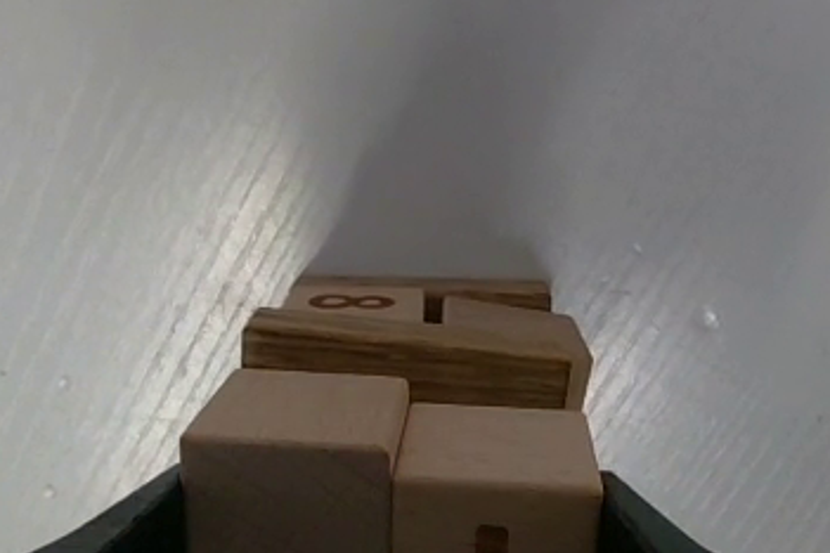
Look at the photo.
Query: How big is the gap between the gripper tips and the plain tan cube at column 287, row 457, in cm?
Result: It measures 2.4 cm.
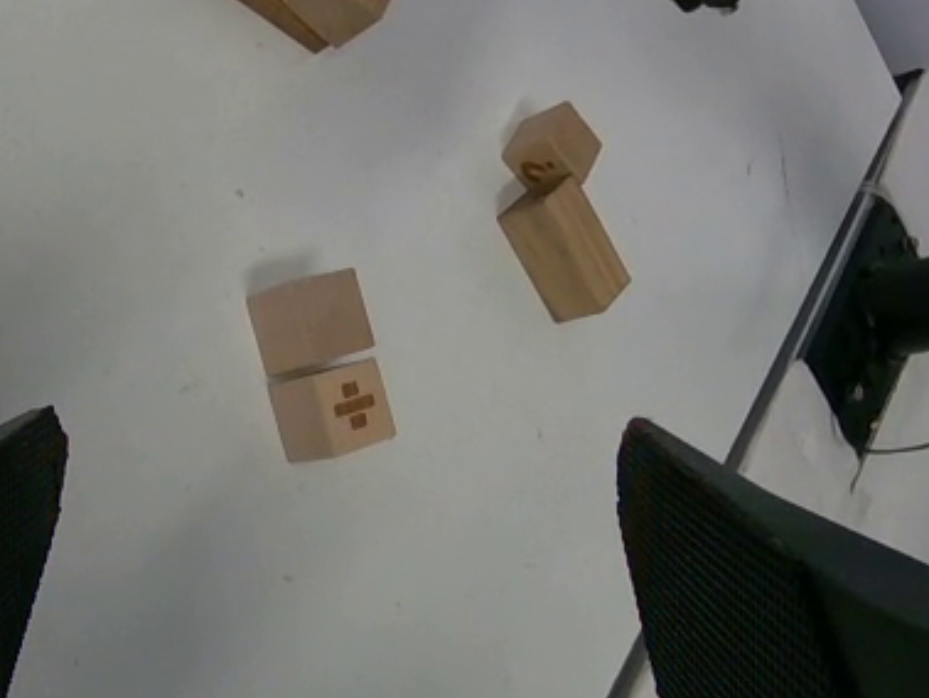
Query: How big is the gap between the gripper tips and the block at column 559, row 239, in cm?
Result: It measures 30.3 cm.
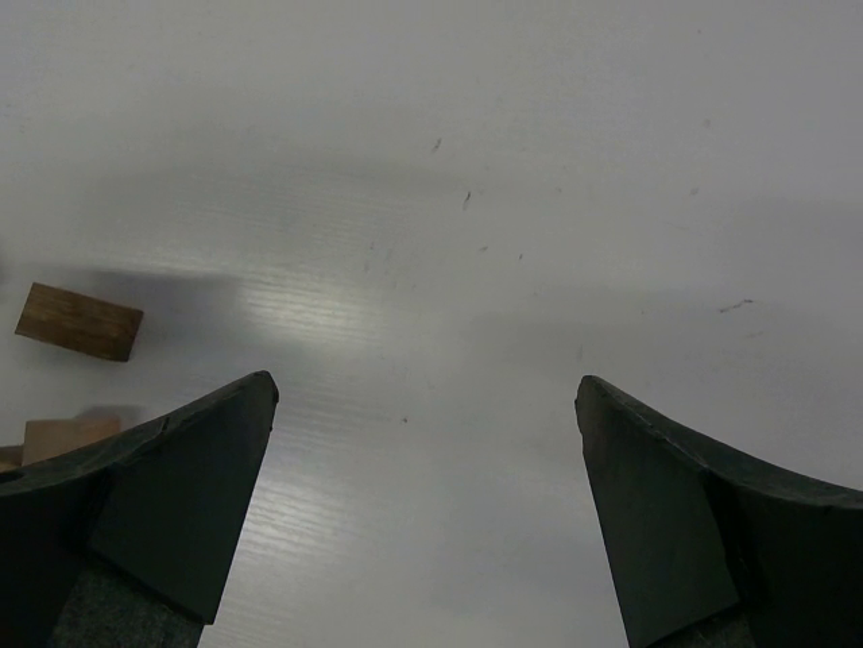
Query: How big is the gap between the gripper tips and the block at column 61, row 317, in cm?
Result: It measures 24.1 cm.
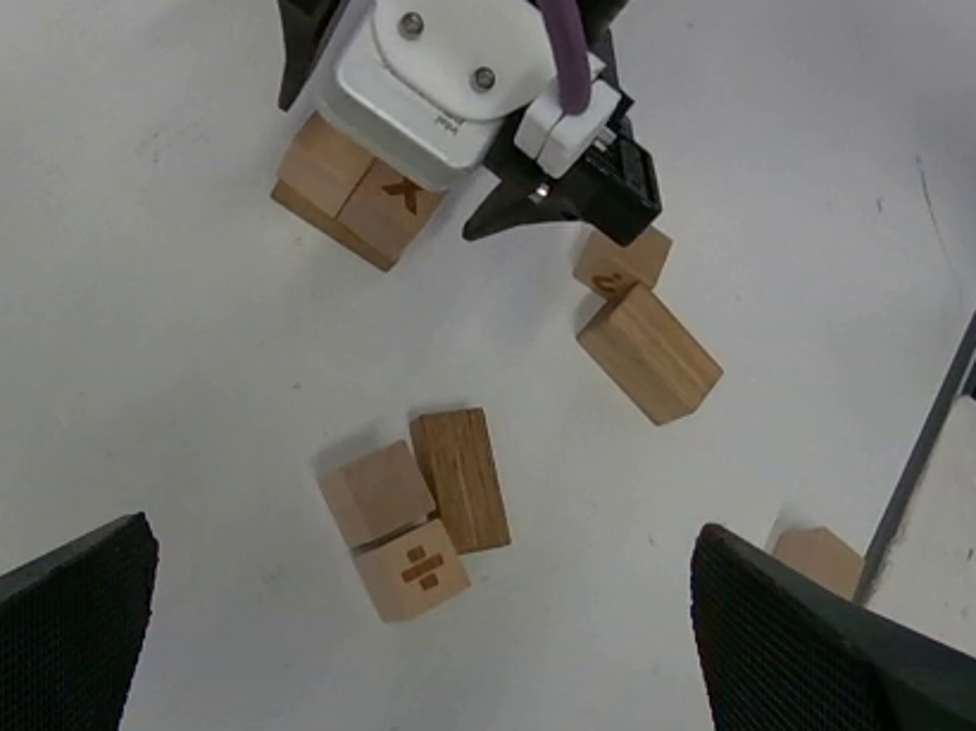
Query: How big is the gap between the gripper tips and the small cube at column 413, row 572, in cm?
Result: It measures 21.0 cm.
